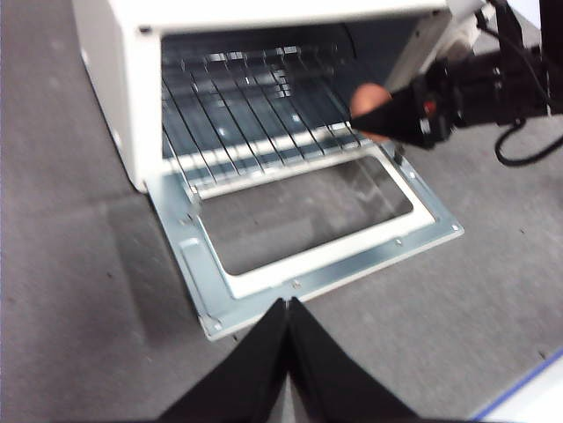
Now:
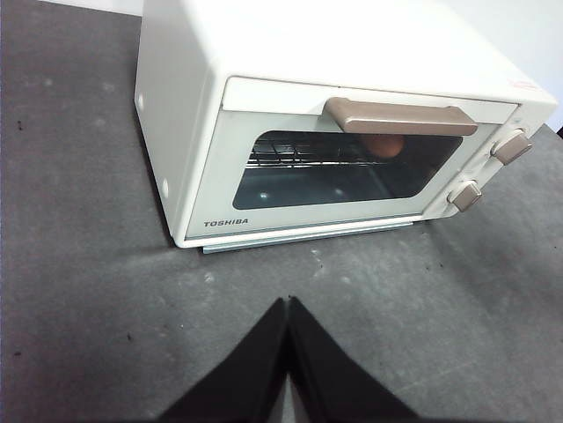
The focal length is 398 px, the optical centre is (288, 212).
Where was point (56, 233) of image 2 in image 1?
[29, 193]
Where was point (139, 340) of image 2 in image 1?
[118, 276]
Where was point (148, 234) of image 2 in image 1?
[113, 183]
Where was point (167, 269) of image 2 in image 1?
[136, 213]
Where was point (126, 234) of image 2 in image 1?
[93, 187]
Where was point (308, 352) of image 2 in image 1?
on the gripper
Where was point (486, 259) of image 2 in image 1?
[449, 164]
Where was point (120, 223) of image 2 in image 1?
[87, 177]
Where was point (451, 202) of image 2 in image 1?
hidden
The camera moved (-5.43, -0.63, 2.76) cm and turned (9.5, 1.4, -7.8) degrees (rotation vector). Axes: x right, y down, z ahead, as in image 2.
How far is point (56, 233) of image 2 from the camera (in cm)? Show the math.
Same point in image 1: (29, 193)
Lens distortion: small
With the camera's turn undone = (29, 193) rotated by (-9.5, -1.4, 7.8) degrees = (16, 223)
Disparity in x = 16 - 56 = -40 px
Pixels from centre = 16 - 288 = -272 px
Depth = (focal length * move right - pixels from centre * move ahead) / disparity = (398 * (-5.43) - (-272) * 2.76) / (-40) = (-2161.14 - (-750.72)) / (-40) = -1410.42 / (-40) = 35.3 cm
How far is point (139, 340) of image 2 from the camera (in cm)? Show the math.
Same point in image 1: (118, 276)
Lens distortion: small
With the camera's turn undone = (118, 276) rotated by (-9.5, -1.4, 7.8) degrees = (88, 321)
Disparity in x = 88 - 139 = -51 px
Pixels from centre = 88 - 288 = -200 px
Depth = (focal length * move right - pixels from centre * move ahead) / disparity = (398 * (-5.43) - (-200) * 2.76) / (-51) = (-2161.14 - (-552)) / (-51) = -1609.14 / (-51) = 31.6 cm
